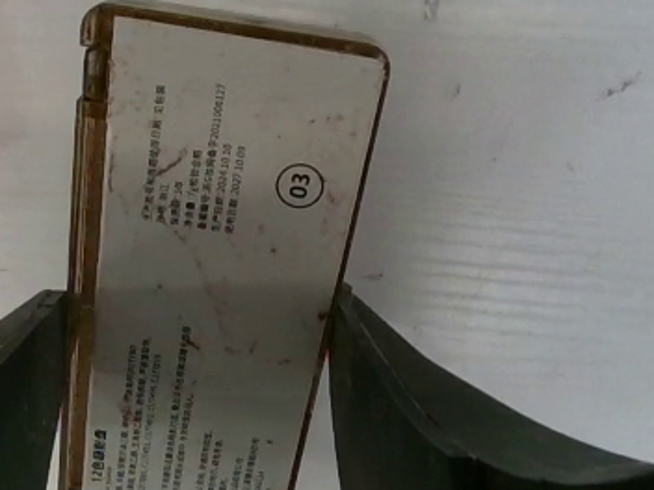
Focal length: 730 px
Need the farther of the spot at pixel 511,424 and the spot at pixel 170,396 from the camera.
The spot at pixel 170,396
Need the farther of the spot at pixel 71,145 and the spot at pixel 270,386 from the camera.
The spot at pixel 71,145
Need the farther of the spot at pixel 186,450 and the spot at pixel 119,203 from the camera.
The spot at pixel 186,450
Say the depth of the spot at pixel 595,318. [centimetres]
18.9 centimeters
